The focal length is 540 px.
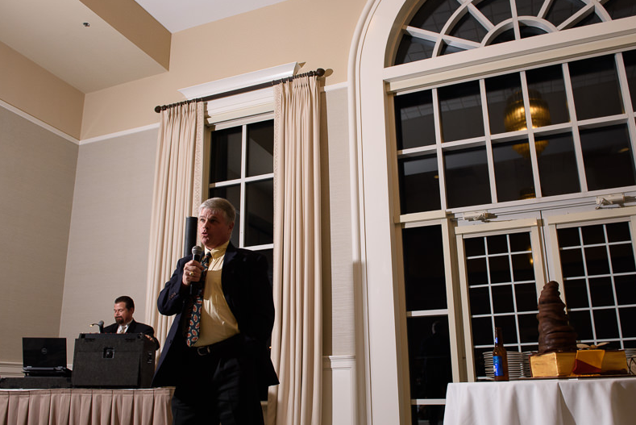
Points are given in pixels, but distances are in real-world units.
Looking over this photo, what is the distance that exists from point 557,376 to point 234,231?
14.2 ft

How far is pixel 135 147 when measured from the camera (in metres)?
6.36

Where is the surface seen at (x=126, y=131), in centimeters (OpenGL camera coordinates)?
(-224, 95, -649)

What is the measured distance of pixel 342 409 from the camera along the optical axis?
4500mm

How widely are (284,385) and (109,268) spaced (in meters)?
2.59

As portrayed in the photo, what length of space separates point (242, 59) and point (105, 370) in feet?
12.1

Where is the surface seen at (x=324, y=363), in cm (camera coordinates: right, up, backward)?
(6, -132, -469)

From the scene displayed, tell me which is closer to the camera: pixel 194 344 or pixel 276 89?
pixel 194 344

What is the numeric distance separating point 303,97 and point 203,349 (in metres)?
3.66

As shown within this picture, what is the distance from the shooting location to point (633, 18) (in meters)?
4.46

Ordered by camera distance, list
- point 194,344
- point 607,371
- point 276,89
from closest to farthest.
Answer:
1. point 607,371
2. point 194,344
3. point 276,89

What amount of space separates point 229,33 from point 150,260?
8.74 ft

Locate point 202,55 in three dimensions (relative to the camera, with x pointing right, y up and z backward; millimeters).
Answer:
(-1308, 1787, -6297)

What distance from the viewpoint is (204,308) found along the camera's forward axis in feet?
7.26

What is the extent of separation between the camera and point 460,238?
4.67m

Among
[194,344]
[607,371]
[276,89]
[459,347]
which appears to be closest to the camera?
[607,371]

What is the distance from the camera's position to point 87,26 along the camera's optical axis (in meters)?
5.79

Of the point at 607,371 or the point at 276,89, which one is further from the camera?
the point at 276,89

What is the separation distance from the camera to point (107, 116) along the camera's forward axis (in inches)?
264

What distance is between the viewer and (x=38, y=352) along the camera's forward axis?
394cm

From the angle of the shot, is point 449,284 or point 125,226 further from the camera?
point 125,226

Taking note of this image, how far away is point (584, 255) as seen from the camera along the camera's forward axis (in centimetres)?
424

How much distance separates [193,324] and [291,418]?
8.88ft
